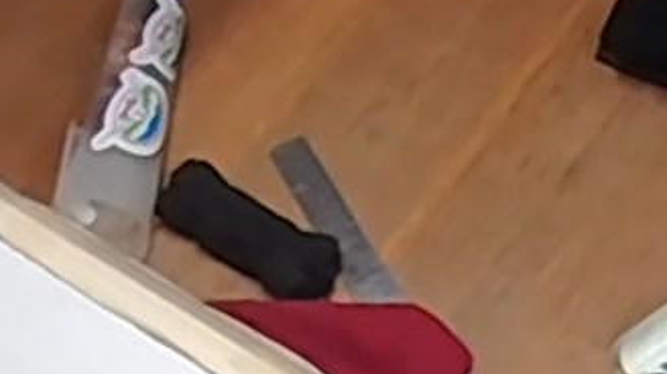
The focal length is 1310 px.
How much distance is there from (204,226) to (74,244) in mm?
190

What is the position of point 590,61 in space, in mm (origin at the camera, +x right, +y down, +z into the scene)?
(180, -88, 904)

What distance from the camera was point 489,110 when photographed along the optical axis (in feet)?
2.928

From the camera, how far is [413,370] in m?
0.781

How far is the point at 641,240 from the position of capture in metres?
0.833

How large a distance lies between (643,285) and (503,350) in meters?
0.103

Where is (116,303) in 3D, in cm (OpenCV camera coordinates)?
(-10.6, 5.8, 65.7)

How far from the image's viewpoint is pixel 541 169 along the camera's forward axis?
34.25 inches

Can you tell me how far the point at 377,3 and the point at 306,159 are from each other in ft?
0.436

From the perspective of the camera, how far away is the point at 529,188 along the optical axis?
2.843 ft

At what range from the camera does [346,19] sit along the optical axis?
0.937 meters

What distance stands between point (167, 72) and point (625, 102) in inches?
12.35

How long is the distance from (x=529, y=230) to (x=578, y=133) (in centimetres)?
8.0

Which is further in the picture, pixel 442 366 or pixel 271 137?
pixel 271 137

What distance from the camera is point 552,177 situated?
866 millimetres

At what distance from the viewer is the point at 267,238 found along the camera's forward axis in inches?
32.97

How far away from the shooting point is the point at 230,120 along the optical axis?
91.6 centimetres

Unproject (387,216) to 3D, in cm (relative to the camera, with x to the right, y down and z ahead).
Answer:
(3.7, 2.0, 88.3)

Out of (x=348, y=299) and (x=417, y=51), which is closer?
(x=348, y=299)

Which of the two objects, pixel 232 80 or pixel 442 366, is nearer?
pixel 442 366

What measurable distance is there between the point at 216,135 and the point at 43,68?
6.23 inches
